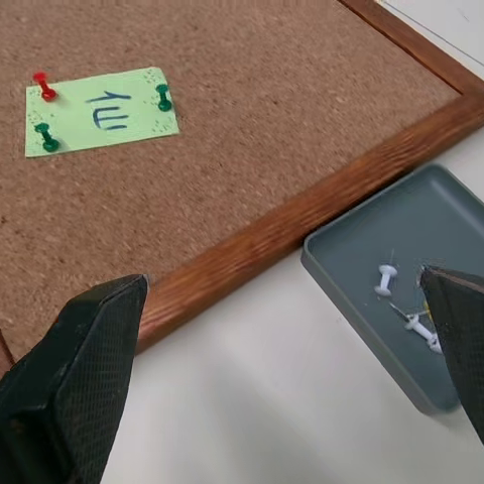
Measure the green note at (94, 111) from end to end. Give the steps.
True size ≈ 7.0 cm
Edges: (26, 122), (160, 101)
Size in the image = √((160 - 26)² + (122 - 101)²) = 136 px
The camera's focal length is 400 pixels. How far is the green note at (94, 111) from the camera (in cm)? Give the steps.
Depth = focal length × true size / size in the image = 400 × 7.0 / 136 = 20.6 cm
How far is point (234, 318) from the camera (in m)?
0.177
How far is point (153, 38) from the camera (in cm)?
24.0
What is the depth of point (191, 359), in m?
0.168
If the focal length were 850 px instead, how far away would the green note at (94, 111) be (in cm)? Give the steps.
Depth = focal length × true size / size in the image = 850 × 7.0 / 136 = 43.8 cm
